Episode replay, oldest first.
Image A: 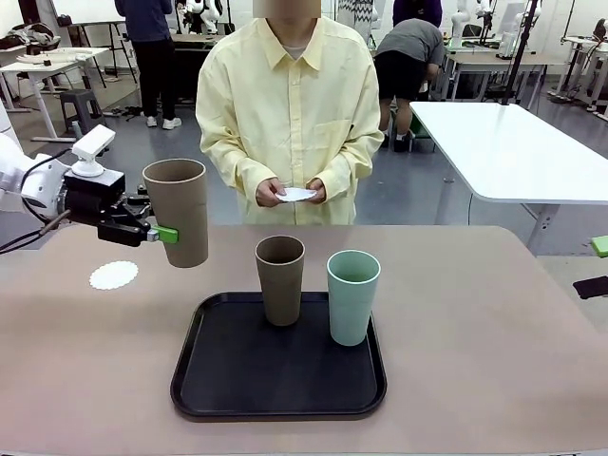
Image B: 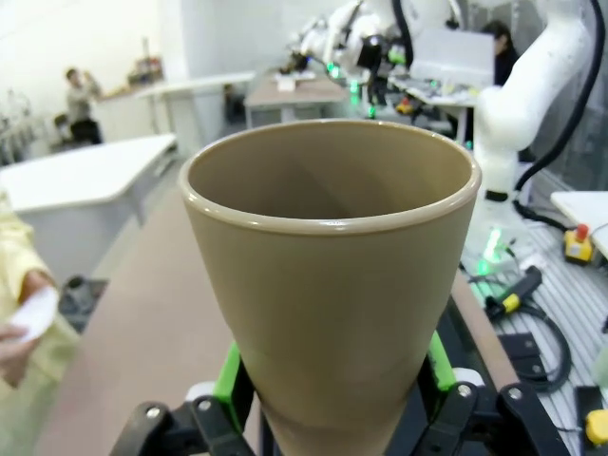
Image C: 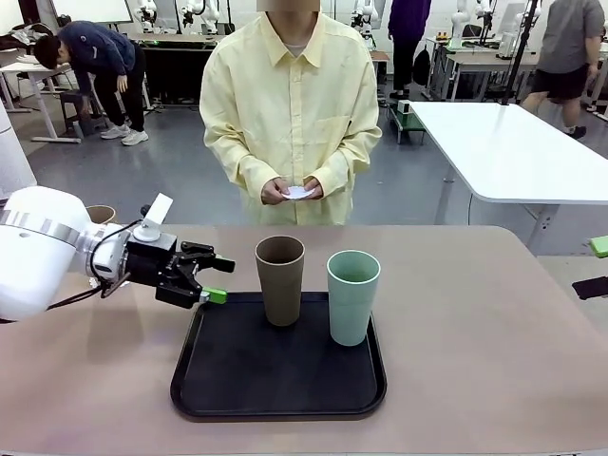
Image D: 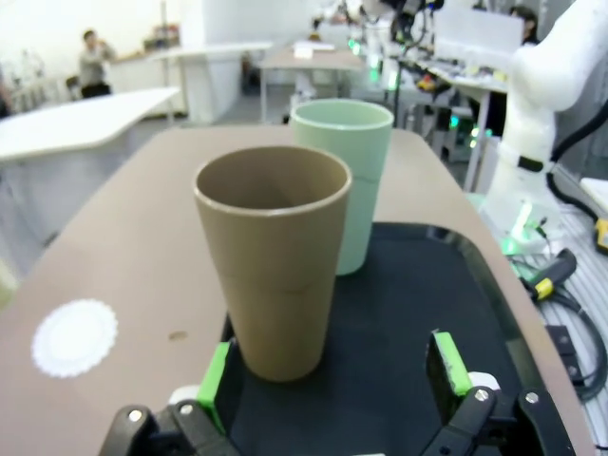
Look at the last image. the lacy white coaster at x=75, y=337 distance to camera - 0.273 metres
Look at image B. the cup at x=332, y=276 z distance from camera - 0.064 metres
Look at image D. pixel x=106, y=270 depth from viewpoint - 0.353 metres
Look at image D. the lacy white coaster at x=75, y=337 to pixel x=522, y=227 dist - 0.749 metres
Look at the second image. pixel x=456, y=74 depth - 1.841 metres
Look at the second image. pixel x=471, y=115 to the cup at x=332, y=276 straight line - 2.391 metres
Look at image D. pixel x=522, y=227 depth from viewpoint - 0.605 metres
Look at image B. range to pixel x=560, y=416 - 0.401 metres
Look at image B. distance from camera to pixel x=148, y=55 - 3.265 metres
